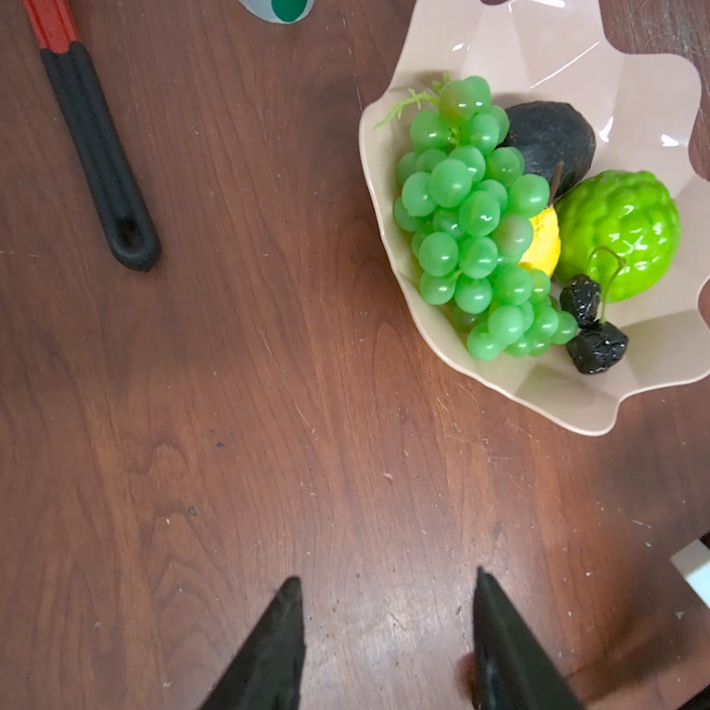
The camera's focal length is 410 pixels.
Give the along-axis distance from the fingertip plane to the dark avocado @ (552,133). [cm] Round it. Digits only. 20
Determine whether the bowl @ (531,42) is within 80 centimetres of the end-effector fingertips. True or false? true
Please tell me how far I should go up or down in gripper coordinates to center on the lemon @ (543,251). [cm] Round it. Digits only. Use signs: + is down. -4
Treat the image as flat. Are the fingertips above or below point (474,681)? above
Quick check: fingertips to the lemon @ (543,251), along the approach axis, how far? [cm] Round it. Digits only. 17
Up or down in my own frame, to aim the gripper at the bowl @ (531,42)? up
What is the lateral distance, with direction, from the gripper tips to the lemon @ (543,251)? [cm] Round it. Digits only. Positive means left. -9
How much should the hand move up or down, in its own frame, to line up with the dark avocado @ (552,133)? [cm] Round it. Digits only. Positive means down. -9
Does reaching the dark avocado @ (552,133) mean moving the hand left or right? right
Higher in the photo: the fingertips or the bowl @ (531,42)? the bowl @ (531,42)
